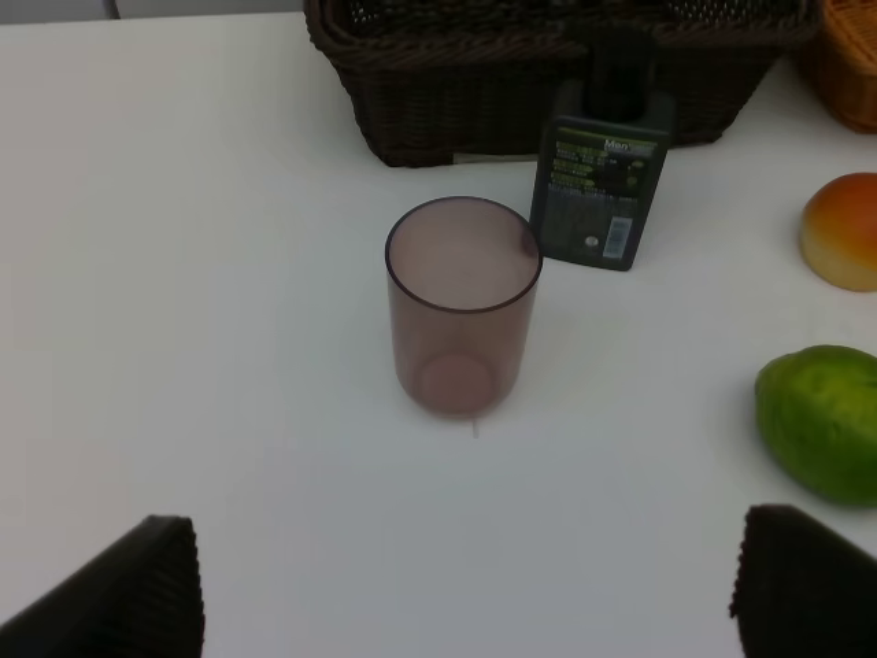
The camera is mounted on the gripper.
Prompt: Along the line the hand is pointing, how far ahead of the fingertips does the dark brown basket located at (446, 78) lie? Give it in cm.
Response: 38.1 cm.

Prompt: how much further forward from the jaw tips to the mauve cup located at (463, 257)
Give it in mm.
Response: 270 mm.

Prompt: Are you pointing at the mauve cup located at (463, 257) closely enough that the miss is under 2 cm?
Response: No.

